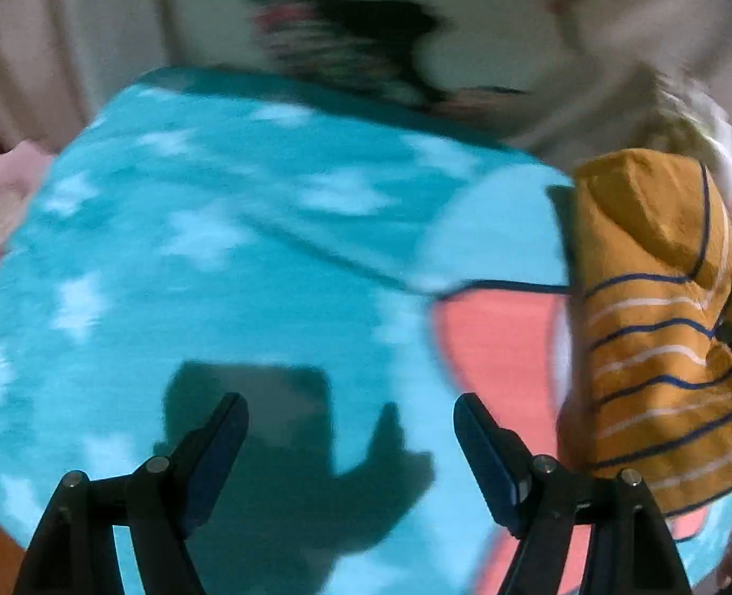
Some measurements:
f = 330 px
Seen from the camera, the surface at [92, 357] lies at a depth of 15.4 cm.
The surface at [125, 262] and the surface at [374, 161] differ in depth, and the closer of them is the surface at [125, 262].
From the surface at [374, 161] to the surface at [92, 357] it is 25.0 cm.
